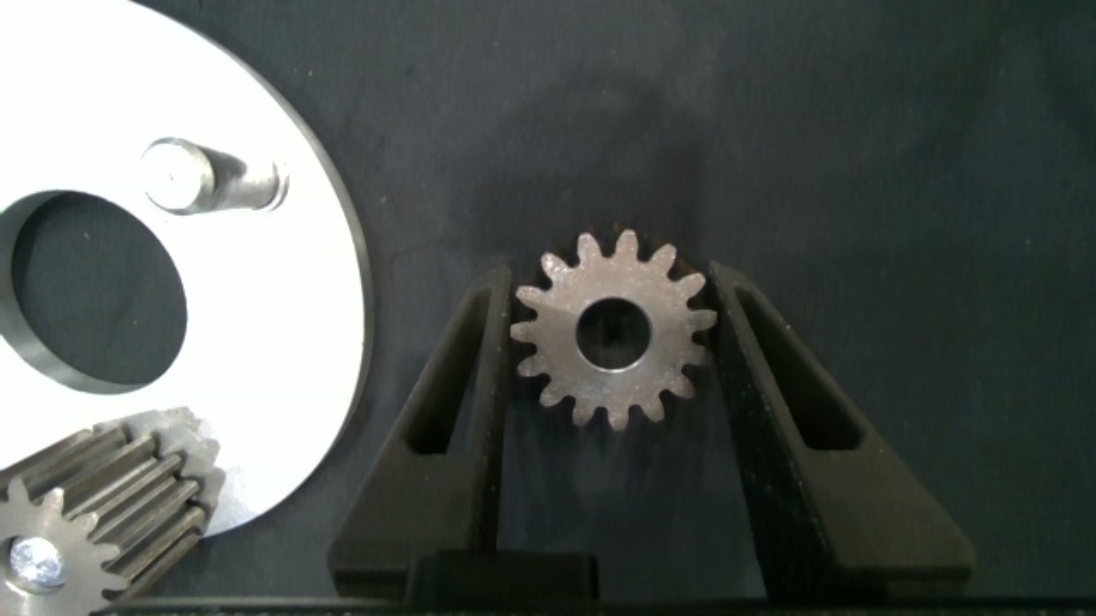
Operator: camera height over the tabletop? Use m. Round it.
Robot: 0.13
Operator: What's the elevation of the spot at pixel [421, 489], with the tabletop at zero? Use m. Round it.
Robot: 0.07
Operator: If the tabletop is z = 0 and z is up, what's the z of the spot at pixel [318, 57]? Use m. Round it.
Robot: 0.00
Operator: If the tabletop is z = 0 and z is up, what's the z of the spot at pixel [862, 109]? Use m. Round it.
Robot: 0.00
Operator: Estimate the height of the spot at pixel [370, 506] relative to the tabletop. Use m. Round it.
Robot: 0.07
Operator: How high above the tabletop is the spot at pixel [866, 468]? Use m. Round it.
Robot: 0.06
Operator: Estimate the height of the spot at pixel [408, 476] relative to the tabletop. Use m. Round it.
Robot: 0.07
